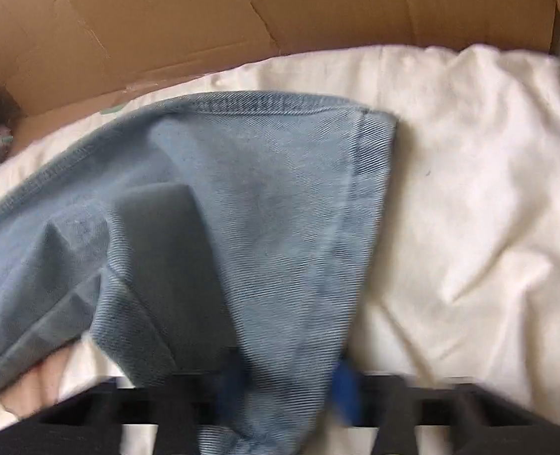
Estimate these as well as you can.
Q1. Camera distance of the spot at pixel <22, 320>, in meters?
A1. 0.163 m

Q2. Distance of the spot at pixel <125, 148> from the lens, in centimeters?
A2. 20.4 cm

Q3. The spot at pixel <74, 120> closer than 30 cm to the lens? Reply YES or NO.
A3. NO

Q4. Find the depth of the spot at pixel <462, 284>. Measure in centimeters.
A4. 13.3 cm

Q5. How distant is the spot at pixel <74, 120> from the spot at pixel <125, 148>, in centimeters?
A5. 28.0 cm

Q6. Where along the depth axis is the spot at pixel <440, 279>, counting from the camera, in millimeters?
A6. 138 mm

